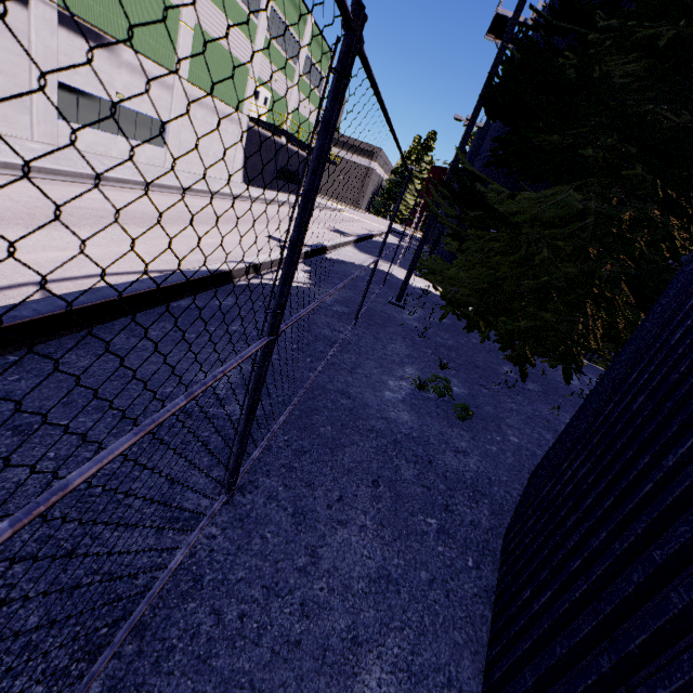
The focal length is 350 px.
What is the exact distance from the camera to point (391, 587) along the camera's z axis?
257 cm

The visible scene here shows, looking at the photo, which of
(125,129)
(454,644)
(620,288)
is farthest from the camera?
(125,129)

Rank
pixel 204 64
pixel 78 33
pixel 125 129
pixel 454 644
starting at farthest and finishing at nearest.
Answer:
pixel 204 64, pixel 125 129, pixel 78 33, pixel 454 644

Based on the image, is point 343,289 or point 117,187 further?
point 117,187

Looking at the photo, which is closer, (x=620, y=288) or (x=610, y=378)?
(x=610, y=378)

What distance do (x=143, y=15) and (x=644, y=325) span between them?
24.8 meters

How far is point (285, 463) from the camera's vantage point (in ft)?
10.8

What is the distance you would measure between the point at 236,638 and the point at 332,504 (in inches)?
48.2

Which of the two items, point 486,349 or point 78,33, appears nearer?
point 486,349

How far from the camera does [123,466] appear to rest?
2.73 m

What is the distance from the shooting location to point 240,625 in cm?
206

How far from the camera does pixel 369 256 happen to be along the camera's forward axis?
738 inches

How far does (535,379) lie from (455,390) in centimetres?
334

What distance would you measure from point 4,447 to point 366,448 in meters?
3.14

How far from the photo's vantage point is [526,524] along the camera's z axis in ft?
9.74

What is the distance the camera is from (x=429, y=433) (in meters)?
4.62

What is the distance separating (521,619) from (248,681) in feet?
5.42

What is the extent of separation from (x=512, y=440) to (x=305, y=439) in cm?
333

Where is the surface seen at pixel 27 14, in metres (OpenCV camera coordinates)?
(-11.95, -12.44, 12.98)

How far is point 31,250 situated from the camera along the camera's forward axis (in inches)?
229

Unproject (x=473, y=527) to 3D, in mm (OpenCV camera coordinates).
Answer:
(1240, 1768, 3377)

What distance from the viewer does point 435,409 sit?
5.27 meters

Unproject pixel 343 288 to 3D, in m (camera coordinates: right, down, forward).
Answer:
(-0.08, -1.80, 10.74)
